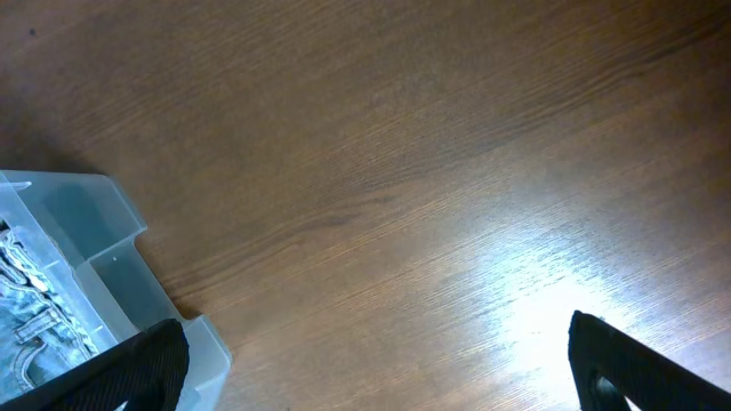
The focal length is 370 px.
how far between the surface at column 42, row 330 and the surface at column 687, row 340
About 23.8in.

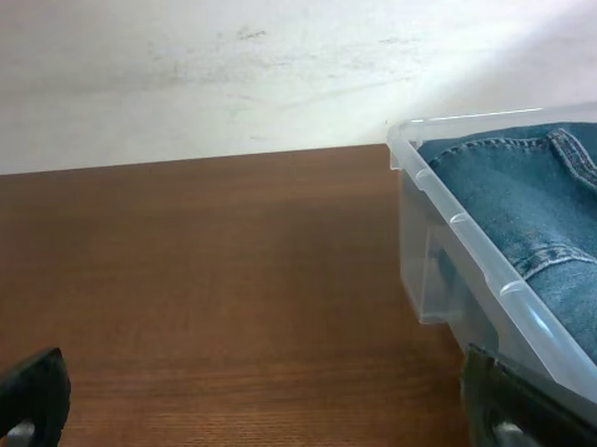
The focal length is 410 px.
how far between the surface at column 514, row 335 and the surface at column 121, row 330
About 11.6in.

